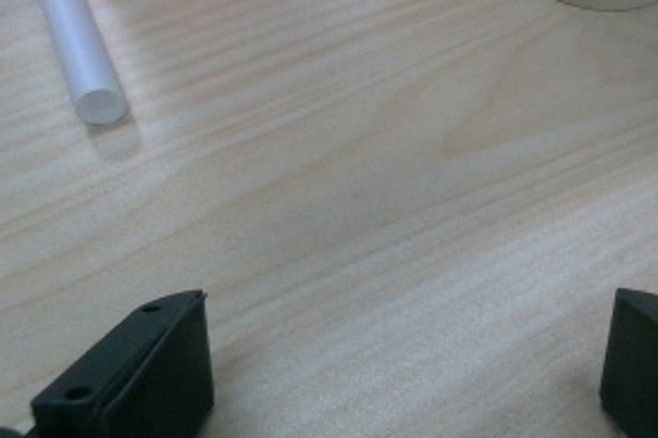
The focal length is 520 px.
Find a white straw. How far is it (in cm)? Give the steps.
Position in the image: (94, 89)
Edges: (62, 66), (105, 52)
Apparent size = sqrt((105 - 62)**2 + (66 - 52)**2) = 45 px
Physical size ~ 1.2 cm
Distance from the camera = focal length * physical size / apparent size = 520 * 1.2 / 45 = 13.9 cm
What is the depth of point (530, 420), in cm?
10.1
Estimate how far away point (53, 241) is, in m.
0.120
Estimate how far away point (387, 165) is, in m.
0.132
